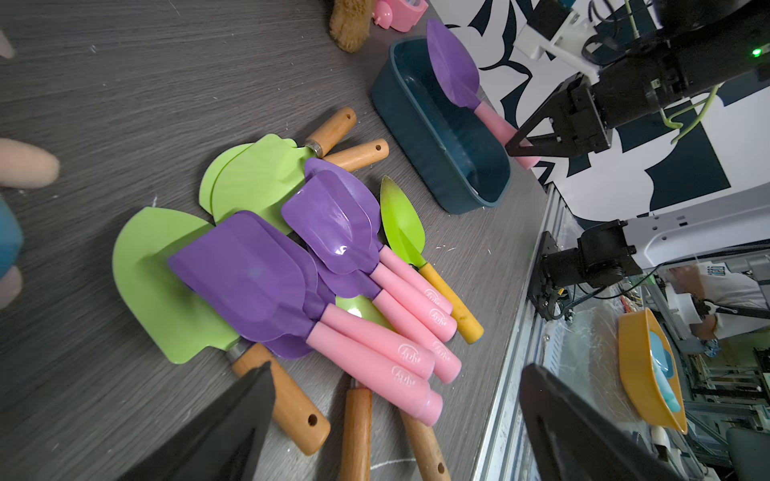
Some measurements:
**Question:** How should the gripper move sideways to line up with the yellow handle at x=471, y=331: to the left or to the right?
Options: right | left
**Answer:** right

**Question:** Toward the yellow handle at x=471, y=331, how far does the dark blue storage box at x=418, y=124 need to go in each camera direction: left/right, up/down, forward/back?
Options: 5.7 cm to the right / 22.8 cm up / 2.7 cm back | 5.7 cm to the left / 22.8 cm down / 2.7 cm back | 5.7 cm to the left / 22.8 cm up / 2.7 cm back | 5.7 cm to the right / 22.8 cm down / 2.7 cm back
**Answer:** 5.7 cm to the right / 22.8 cm down / 2.7 cm back

